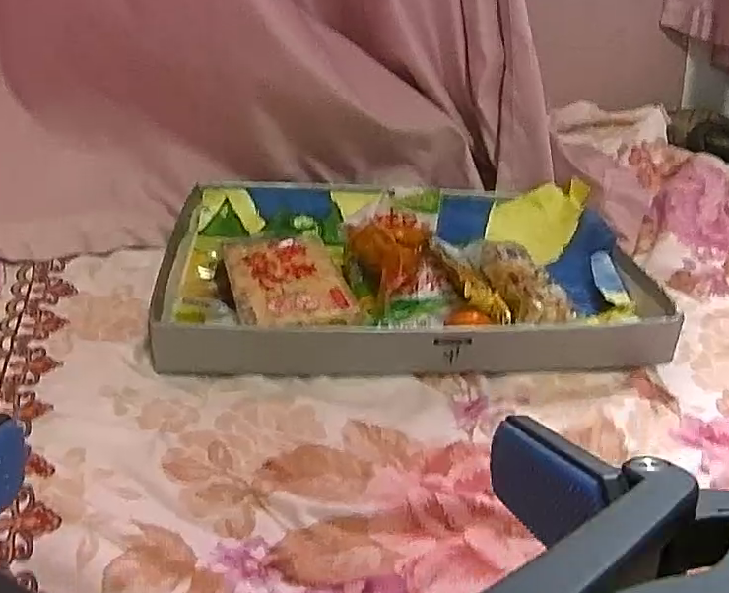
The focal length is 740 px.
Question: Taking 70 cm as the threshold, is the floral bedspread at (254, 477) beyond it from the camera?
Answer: no

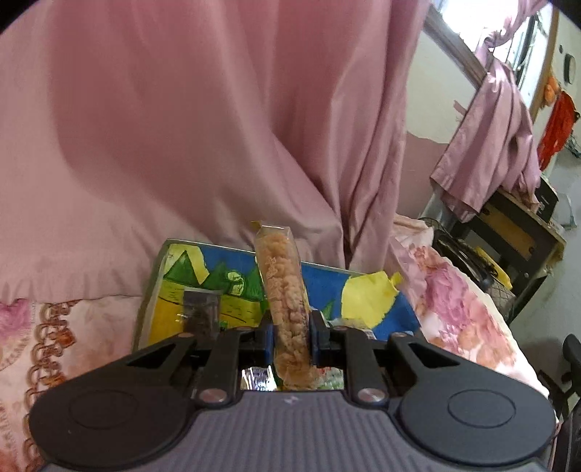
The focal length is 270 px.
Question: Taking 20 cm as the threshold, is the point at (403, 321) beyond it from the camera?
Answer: yes

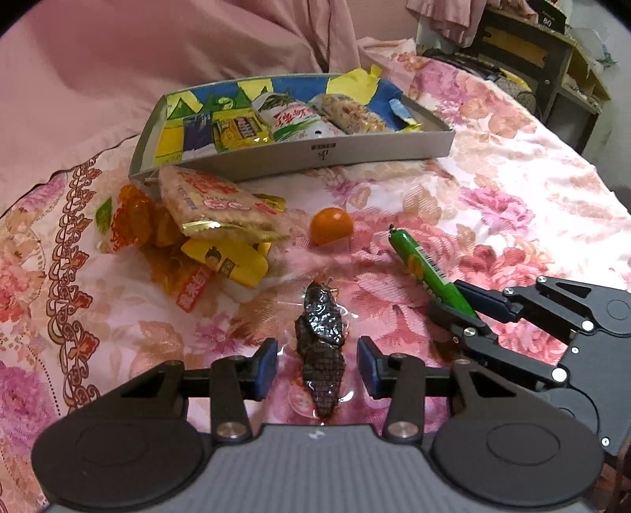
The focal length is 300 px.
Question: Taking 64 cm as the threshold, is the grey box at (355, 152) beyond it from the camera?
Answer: no

